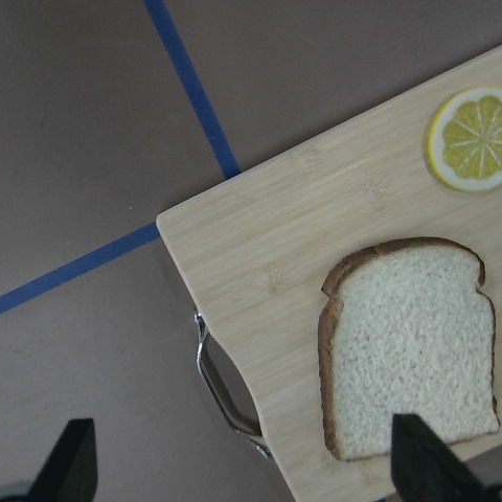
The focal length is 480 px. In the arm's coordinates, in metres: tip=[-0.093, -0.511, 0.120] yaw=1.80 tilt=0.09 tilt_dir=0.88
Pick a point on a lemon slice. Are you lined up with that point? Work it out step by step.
Lemon slice: at (479, 131)
Spot straight below the gripper: (212, 311)
Error right in the image ≈ 0.151 m
Error up in the image ≈ 0.103 m
Image right, in the arm's axes = (cos(yaw), sin(yaw)) = (cos(1.80), sin(1.80)) = (-0.227, 0.974)
Image up, in the arm's axes = (-sin(yaw), cos(yaw)) = (-0.974, -0.227)
Move = error right × image right + error up × image up = 0.151 × (-0.227, 0.974) + 0.103 × (-0.974, -0.227) = (-0.135, 0.124) m
New position = tip + move = (-0.093, -0.511) + (-0.135, 0.124) = (-0.228, -0.387) m
Length of the move = √((-0.135)² + 0.124²) = 0.183 m
Lined up (within 0.02 m)? 0.183 ≥ 0.02, so no
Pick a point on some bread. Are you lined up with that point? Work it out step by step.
Bread: at (407, 319)
Spot straight below the gripper: (212, 311)
Error right in the image ≈ 0.118 m
Error up in the image ≈ -0.007 m
Image right, in the arm's axes = (cos(yaw), sin(yaw)) = (cos(1.80), sin(1.80)) = (-0.227, 0.974)
Image up, in the arm's axes = (-sin(yaw), cos(yaw)) = (-0.974, -0.227)
Move = error right × image right + error up × image up = 0.118 × (-0.227, 0.974) + (-0.007) × (-0.974, -0.227) = (-0.020, 0.117) m
New position = tip + move = (-0.093, -0.511) + (-0.020, 0.117) = (-0.113, -0.394) m
Length of the move = √((-0.020)² + 0.117²) = 0.119 m
Lined up (within 0.02 m)? 0.119 ≥ 0.02, so no
